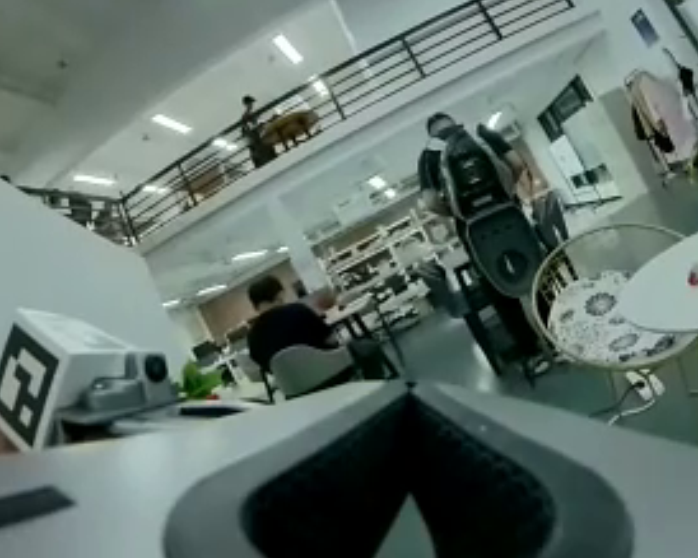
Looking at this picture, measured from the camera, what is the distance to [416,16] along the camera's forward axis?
4.606 meters

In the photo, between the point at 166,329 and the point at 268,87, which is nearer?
the point at 166,329

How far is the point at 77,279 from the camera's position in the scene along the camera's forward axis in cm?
287.3

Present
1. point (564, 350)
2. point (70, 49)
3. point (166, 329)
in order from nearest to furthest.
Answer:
point (564, 350)
point (166, 329)
point (70, 49)

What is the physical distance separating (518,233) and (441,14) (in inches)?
176.03

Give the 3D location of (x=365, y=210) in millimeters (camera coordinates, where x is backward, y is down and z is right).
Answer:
(-5187, -926, 212)

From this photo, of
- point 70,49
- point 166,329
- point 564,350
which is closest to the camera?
point 564,350

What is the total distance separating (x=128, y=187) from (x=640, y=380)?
7301mm

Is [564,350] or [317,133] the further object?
[317,133]

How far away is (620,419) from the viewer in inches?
49.59

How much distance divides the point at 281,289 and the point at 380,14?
14.873 feet

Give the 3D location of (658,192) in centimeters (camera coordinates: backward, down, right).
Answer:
(-385.4, -96.4, 390.3)

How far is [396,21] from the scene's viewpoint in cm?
468.0

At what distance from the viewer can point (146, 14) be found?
4.438m

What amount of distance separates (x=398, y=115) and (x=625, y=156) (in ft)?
10.626

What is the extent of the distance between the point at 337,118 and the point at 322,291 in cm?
306.4

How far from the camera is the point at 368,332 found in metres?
3.303

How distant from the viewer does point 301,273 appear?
5.212 m

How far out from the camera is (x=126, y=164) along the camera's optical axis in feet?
19.800

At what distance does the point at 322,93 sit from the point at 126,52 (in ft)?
9.728

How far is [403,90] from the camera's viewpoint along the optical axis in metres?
4.566

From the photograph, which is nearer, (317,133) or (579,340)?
(579,340)

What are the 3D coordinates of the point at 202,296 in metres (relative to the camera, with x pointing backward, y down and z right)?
(-6.116, 0.317, -2.298)
